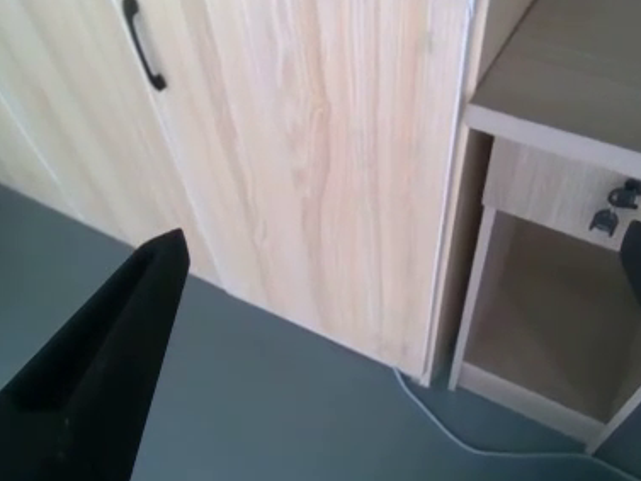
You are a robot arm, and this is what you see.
nearer the camera? point 4,243 or point 279,388
point 279,388
point 199,262 or point 131,90 nearer to camera
point 131,90
please estimate depth for point 24,291
A rough figure will do. Don't use digits.
one thousand three hundred twenty-six millimetres
Tell me which of point 601,70 and point 102,4 is more distant from the lens.
point 102,4
Point 24,291 is how far from point 279,388? A rough figure will do. Don't use digits.
six hundred fifty-four millimetres
